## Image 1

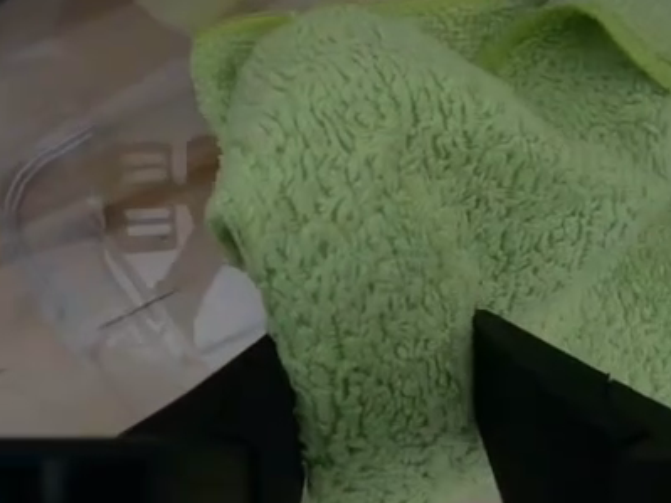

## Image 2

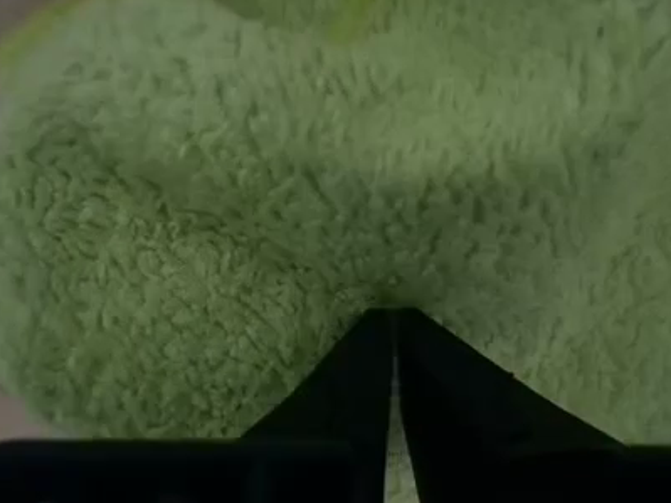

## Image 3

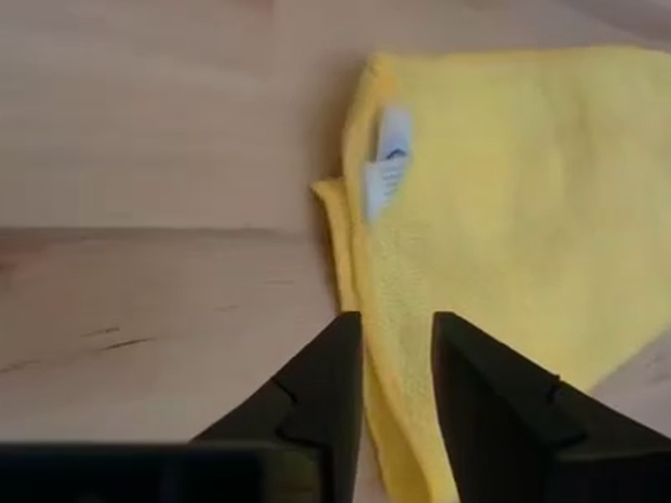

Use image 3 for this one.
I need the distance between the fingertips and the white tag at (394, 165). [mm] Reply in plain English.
Close to 98 mm.
